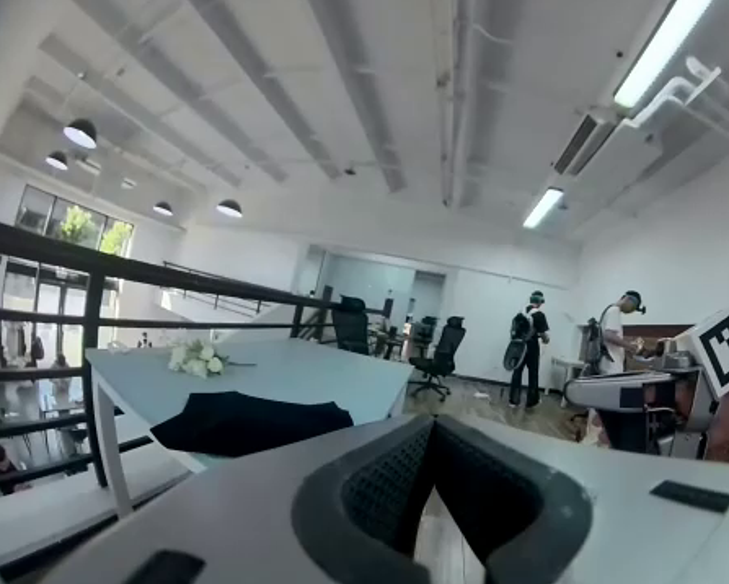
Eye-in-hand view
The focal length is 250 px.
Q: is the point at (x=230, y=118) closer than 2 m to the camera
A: nope
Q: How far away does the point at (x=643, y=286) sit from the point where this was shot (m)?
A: 1.88
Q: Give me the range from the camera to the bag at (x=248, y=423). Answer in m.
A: 0.48
